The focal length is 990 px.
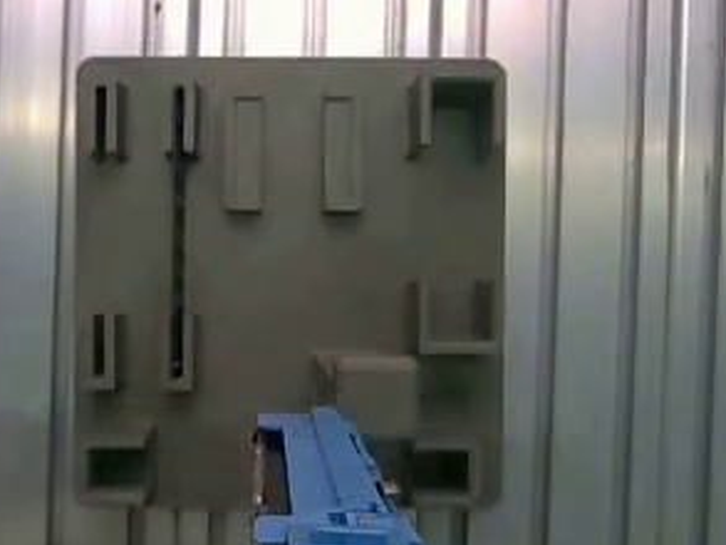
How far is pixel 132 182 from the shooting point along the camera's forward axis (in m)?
0.467

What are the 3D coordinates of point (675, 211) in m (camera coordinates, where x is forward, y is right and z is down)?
(0.500, 0.153, -0.030)

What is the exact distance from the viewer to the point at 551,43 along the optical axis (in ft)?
1.638

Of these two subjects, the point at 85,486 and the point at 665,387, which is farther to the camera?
the point at 665,387

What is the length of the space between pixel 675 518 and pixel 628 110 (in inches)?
8.00

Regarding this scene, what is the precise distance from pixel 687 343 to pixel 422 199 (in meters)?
0.150

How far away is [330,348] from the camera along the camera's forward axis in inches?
18.64

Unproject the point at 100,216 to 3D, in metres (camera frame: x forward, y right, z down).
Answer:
(0.466, -0.127, -0.027)

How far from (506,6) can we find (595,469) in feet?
0.761

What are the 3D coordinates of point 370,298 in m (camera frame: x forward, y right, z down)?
(0.475, 0.003, 0.013)

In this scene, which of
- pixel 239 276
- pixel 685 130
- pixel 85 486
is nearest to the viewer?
pixel 85 486

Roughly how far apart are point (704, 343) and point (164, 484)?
0.273 meters

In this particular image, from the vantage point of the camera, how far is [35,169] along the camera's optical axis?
47.1 cm

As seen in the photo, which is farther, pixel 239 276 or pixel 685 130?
pixel 685 130

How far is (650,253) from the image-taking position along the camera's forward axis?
49.7 cm

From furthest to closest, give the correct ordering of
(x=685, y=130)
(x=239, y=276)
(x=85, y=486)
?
(x=685, y=130), (x=239, y=276), (x=85, y=486)

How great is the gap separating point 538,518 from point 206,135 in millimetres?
247

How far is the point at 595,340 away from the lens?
49.4 cm

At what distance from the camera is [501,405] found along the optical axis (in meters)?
0.484

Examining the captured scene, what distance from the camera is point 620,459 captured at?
494 mm

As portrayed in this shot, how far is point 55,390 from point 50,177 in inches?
4.14

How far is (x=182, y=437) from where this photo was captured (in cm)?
46.6
